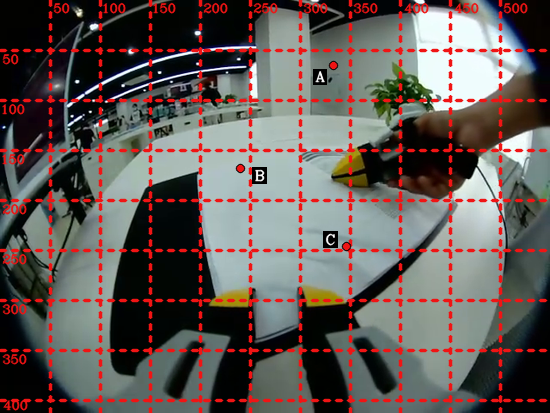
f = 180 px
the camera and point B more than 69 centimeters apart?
No
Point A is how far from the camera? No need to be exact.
251 centimeters
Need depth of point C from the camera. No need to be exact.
15 centimeters
